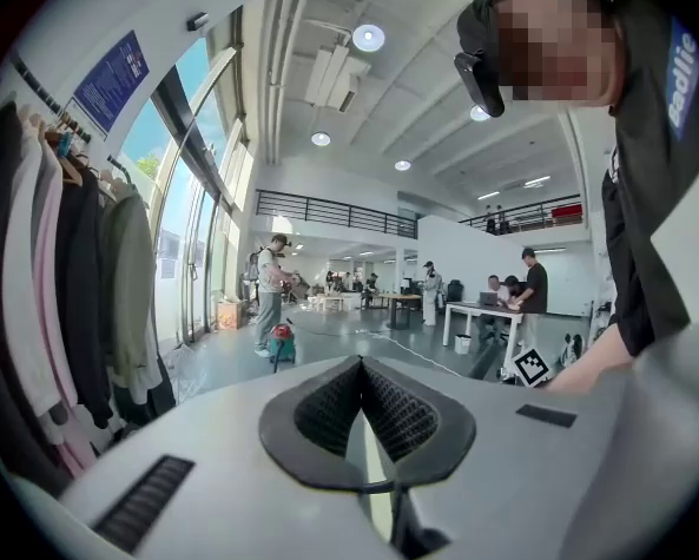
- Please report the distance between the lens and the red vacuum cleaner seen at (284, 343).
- Approximately 214.8 cm
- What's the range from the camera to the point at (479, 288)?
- Approximately 462.8 cm
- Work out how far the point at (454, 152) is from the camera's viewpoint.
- Approximately 546.4 cm
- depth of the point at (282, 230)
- Approximately 522.4 cm
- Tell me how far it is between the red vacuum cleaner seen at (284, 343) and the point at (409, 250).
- Approximately 640.1 cm
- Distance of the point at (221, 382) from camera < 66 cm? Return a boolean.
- False
